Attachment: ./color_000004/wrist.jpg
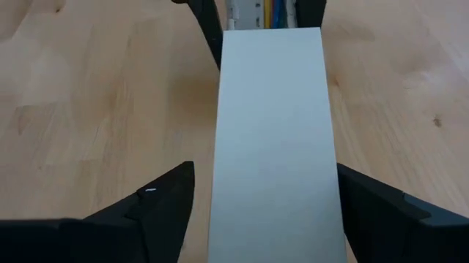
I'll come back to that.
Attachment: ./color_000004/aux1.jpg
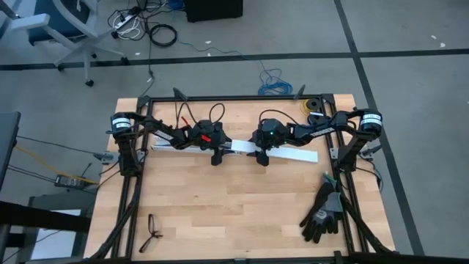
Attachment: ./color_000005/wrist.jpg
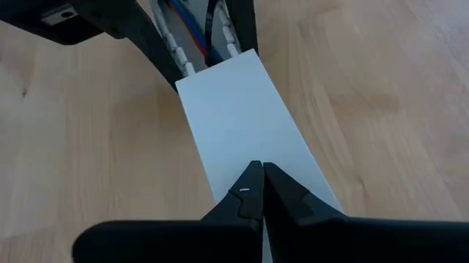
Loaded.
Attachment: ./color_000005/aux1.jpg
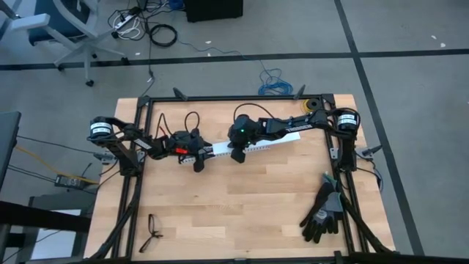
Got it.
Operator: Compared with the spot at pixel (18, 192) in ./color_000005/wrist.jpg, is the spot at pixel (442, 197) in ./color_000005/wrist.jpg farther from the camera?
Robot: No.
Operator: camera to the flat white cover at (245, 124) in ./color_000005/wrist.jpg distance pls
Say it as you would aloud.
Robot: Eleven centimetres.
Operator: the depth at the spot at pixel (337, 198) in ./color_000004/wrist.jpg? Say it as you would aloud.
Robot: Nine centimetres.
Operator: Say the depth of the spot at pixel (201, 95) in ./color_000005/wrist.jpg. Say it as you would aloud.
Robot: Twelve centimetres.
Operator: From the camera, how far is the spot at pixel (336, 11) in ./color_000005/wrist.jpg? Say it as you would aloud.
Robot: Seventeen centimetres.
